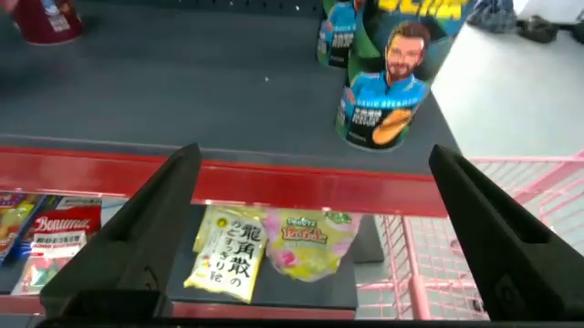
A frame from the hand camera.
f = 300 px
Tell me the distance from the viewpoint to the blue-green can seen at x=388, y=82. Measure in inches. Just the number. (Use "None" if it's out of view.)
8.3
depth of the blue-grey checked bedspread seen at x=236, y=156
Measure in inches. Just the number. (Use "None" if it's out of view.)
None
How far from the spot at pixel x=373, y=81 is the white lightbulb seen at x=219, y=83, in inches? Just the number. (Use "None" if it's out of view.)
None
